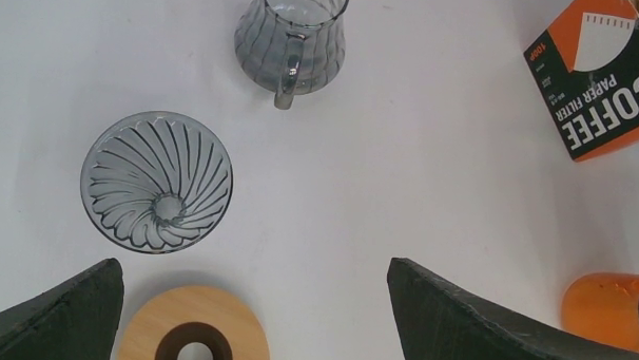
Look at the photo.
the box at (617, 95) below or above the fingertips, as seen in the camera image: Above
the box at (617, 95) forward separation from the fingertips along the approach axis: 24.9 cm
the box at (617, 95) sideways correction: Right by 31.6 cm
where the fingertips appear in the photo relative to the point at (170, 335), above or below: Above
